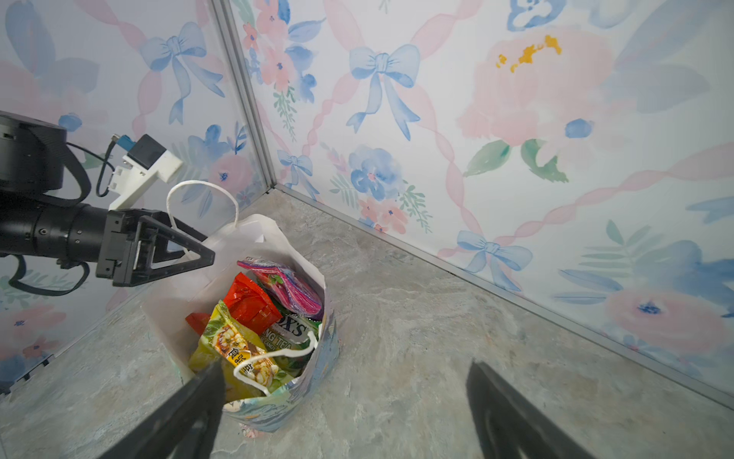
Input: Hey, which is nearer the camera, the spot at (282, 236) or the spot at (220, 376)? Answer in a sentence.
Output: In the depth comparison of the spot at (282, 236) and the spot at (220, 376), the closer one is the spot at (220, 376).
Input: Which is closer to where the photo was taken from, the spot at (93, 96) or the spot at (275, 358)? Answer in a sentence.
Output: Of the spot at (93, 96) and the spot at (275, 358), the one in front from the camera's view is the spot at (275, 358).
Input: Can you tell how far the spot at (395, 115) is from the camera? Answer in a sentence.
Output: The z-distance from the camera to the spot at (395, 115) is 51 cm.
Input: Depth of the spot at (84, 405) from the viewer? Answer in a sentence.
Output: The z-distance from the camera to the spot at (84, 405) is 45 cm.
